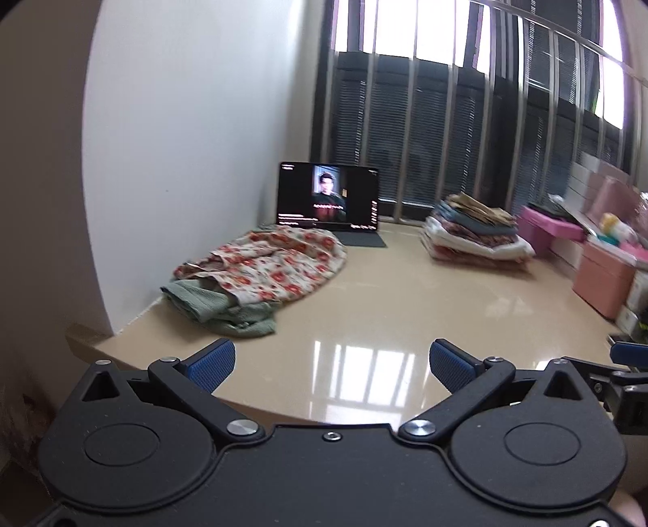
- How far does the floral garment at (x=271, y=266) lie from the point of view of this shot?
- about 51.2 centimeters
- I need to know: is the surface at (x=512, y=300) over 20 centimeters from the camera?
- yep
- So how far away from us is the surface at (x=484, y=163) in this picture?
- about 86.4 centimeters
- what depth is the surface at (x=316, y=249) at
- about 60.4 centimeters
